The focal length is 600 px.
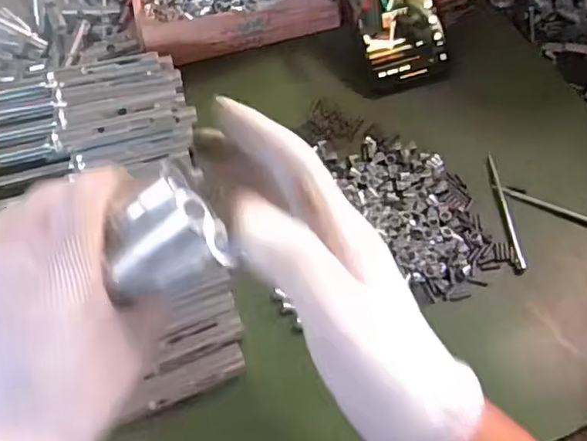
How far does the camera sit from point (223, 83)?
1.635 feet

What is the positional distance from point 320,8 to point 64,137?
0.24 m

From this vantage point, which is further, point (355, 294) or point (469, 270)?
point (469, 270)

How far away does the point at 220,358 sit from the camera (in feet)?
1.22

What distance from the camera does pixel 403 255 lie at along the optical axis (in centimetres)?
40.0

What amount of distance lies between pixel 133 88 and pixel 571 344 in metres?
0.35

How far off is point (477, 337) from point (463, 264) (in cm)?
4.5

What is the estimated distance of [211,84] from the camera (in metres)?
0.50

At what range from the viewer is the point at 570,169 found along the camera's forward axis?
43.0 cm

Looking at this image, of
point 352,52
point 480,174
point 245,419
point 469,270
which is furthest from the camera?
point 352,52

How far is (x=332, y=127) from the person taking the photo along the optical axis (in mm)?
456

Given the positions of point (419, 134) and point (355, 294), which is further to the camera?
point (419, 134)

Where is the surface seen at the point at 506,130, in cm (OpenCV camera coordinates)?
(16.4, -7.1, 45.6)

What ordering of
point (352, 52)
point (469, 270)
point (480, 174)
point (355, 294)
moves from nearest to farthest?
1. point (355, 294)
2. point (469, 270)
3. point (480, 174)
4. point (352, 52)

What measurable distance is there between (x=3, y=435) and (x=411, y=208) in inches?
11.00

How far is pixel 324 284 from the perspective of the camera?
0.22 m

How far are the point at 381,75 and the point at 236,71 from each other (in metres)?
0.12

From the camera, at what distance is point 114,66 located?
451 mm

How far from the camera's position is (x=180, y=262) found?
0.25 metres

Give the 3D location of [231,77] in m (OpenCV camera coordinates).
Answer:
(-0.054, -0.124, 0.500)

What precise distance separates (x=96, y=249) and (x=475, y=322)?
0.24 metres

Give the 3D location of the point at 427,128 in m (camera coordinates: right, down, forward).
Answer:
(0.105, -0.074, 0.465)
